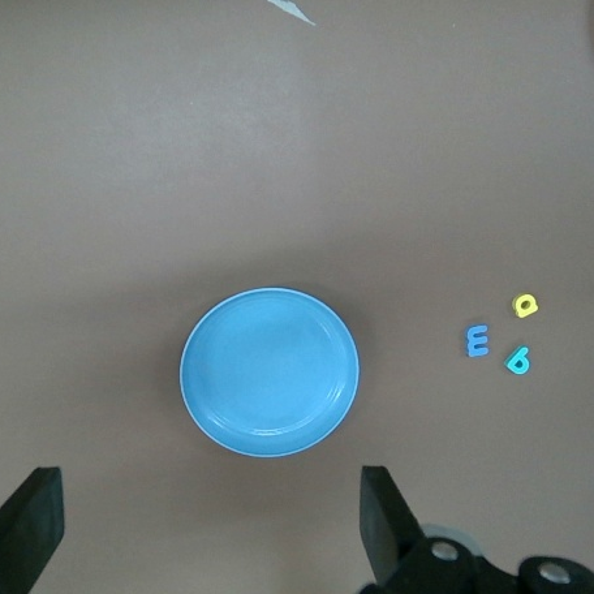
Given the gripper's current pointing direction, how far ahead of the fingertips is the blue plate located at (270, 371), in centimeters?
40.5 cm
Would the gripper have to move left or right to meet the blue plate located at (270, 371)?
Right
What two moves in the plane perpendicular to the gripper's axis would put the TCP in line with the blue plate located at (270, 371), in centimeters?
Right 3.8 cm and down 7.0 cm
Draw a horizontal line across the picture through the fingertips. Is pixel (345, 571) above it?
No
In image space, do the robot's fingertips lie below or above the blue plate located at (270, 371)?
Below
